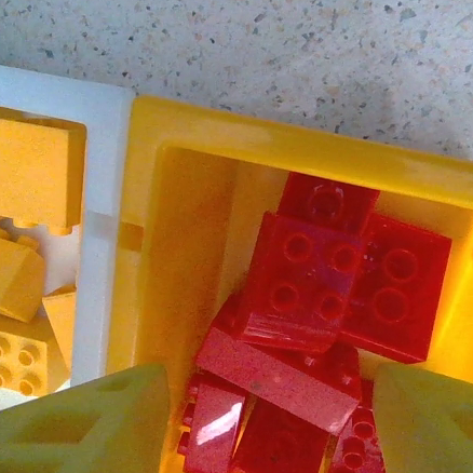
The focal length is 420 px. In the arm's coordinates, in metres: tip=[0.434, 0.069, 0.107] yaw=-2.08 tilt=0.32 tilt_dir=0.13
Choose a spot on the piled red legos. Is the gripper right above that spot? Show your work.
Piled red legos: at (334, 278)
Where the gripper would land: (296, 308)
Offset right in the picture ≈ 0.011 m
Offset up in the picture ≈ 0.009 m
Picture right, in the arm's axes = (cos(yaw), sin(yaw)) = (cos(-2.08), sin(-2.08)) = (-0.487, -0.873)
Picture up, in the arm's axes = (-sin(yaw), cos(yaw)) = (0.873, -0.487)
Move = offset right × picture right + offset up × picture up = 0.011 × (-0.487, -0.873) + 0.009 × (0.873, -0.487) = (0.002, -0.014) m
Goal = tip + move = (0.434, 0.069) + (0.002, -0.014) = (0.436, 0.055) m
Length of the move = √(0.002² + (-0.014)²) = 0.014 m
Lined up (within 0.02 m)? 0.014 < 0.02, so yes
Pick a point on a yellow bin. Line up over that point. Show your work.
Yellow bin: at (349, 159)
Where the gripper would land: (296, 308)
Offset right in the picture ≈ 0.015 m
Offset up in the picture ≈ 0.049 m
Picture right, in the arm's axes = (cos(yaw), sin(yaw)) = (cos(-2.08), sin(-2.08)) = (-0.487, -0.873)
Picture up, in the arm's axes = (-sin(yaw), cos(yaw)) = (0.873, -0.487)
Move = offset right × picture right + offset up × picture up = 0.015 × (-0.487, -0.873) + 0.049 × (0.873, -0.487) = (0.035, -0.037) m
Goal = tip + move = (0.434, 0.069) + (0.035, -0.037) = (0.469, 0.032) m
Length of the move = √(0.035² + (-0.037)²) = 0.051 m
Lined up already (within 0.02 m)? 0.051 ≥ 0.02, so no
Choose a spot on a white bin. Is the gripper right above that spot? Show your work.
White bin: at (109, 105)
Where the gripper would land: (296, 308)
Offset right in the picture ≈ -0.041 m
Offset up in the picture ≈ 0.062 m
Picture right, in the arm's axes = (cos(yaw), sin(yaw)) = (cos(-2.08), sin(-2.08)) = (-0.487, -0.873)
Picture up, in the arm's axes = (-sin(yaw), cos(yaw)) = (0.873, -0.487)
Move = offset right × picture right + offset up × picture up = -0.041 × (-0.487, -0.873) + 0.062 × (0.873, -0.487) = (0.074, 0.006) m
Goal = tip + move = (0.434, 0.069) + (0.074, 0.006) = (0.508, 0.075) m
Length of the move = √(0.074² + 0.006²) = 0.074 m
Lined up (within 0.02 m)? 0.074 ≥ 0.02, so no
